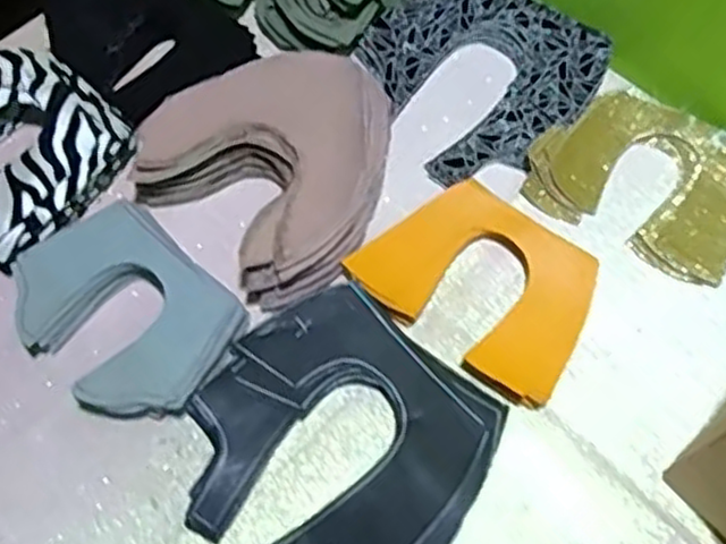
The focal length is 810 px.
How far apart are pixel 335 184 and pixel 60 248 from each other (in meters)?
0.21

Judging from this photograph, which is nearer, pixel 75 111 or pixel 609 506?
pixel 609 506

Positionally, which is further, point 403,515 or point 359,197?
point 359,197

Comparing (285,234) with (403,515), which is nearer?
(403,515)

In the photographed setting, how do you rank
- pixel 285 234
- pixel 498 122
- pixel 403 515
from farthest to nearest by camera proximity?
pixel 498 122, pixel 285 234, pixel 403 515

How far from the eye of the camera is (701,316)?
590 mm

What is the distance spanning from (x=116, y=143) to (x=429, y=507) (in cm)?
35.8

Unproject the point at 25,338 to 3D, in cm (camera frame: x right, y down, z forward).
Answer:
(-23.2, 4.6, 55.8)

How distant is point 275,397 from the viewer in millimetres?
553

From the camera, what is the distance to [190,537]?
52.6cm

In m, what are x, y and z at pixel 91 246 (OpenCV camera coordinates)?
(-0.199, -0.019, 0.595)

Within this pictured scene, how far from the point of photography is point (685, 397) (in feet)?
1.85

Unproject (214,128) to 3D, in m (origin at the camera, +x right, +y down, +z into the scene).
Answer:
(-0.110, -0.107, 0.605)

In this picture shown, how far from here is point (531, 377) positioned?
0.56 m

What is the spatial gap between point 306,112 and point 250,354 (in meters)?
0.18

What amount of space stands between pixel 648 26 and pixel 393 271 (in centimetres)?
28.3

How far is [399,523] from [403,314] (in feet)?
0.49

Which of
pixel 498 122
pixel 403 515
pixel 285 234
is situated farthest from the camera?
pixel 498 122

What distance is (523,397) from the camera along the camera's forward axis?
0.55 metres

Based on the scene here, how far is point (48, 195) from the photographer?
1.943 ft

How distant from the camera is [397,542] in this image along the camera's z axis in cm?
50.4

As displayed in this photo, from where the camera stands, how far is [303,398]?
0.55 m

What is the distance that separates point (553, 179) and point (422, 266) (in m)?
0.12
